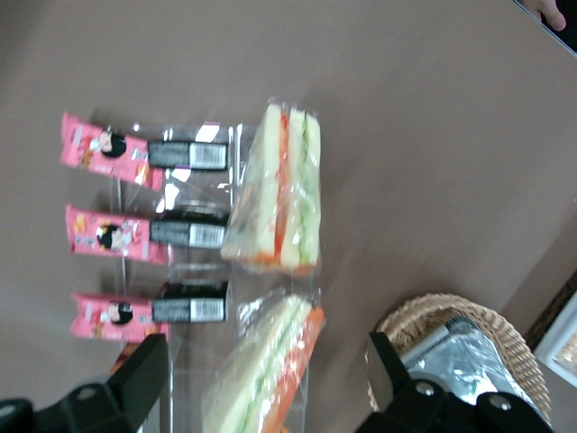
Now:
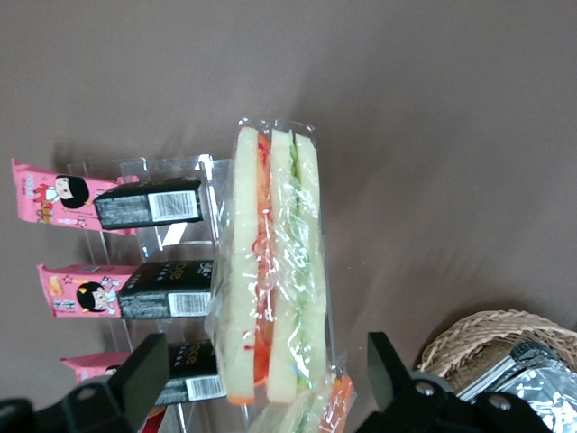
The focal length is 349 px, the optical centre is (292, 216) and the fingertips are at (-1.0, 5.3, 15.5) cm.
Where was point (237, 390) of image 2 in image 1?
[263, 248]
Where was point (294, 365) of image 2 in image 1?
[299, 246]
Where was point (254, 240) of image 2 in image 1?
[277, 170]
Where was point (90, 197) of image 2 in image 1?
[127, 151]
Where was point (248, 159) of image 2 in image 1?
[274, 123]
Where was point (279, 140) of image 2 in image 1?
[295, 115]
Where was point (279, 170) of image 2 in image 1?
[294, 134]
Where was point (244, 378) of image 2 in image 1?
[268, 244]
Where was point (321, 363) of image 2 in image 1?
[315, 252]
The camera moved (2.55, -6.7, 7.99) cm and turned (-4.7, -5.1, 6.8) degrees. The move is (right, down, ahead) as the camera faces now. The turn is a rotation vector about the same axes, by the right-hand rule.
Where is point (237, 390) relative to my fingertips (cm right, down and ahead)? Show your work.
Match in image 1: (263, 248)
Lens distortion: small
Without the rotation = (263, 248) rotated by (4.7, 5.1, -6.8) degrees = (296, 221)
Parallax in y = 221 - 390 = -169 px
Pixels from centre = 221 - 216 = 5 px
Depth = (focal length * move down - pixels from centre * move ahead) / parallax = (349 * (-6.7) - 5 * 7.99) / (-169) = (-2338.3 - 39.95) / (-169) = -2378.25 / (-169) = 14.1 cm
Right of the camera = (x - centre x) * depth / focal length = (237 - 292) * 14.1 / 349 = -2.2 cm
Down from the camera = (y - centre y) * depth / focal length = (390 - 216) * 14.1 / 349 = 7.0 cm
Offset = (right, down, depth) - fingertips = (-2.2, 7.0, 14.1) - (-1.0, 5.3, 15.5) = (-1.2, 1.7, -1.4) cm
Between the fingers? maybe
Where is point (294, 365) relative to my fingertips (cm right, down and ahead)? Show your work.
Match in image 1: (299, 246)
Lens distortion: small
Without the rotation = (299, 246) rotated by (4.7, 5.1, -6.8) degrees = (332, 215)
Parallax in y = 215 - 365 = -150 px
Pixels from centre = 215 - 216 = -1 px
Depth = (focal length * move down - pixels from centre * move ahead) / parallax = (349 * (-6.7) - (-1) * 7.99) / (-150) = (-2338.3 - (-7.99)) / (-150) = -2330.31 / (-150) = 15.5 cm
Right of the camera = (x - centre x) * depth / focal length = (294 - 292) * 15.5 / 349 = 0.1 cm
Down from the camera = (y - centre y) * depth / focal length = (365 - 216) * 15.5 / 349 = 6.6 cm
Offset = (right, down, depth) - fingertips = (0.1, 6.6, 15.5) - (-1.0, 5.3, 15.5) = (1.1, 1.3, 0.0) cm
Between the fingers? maybe
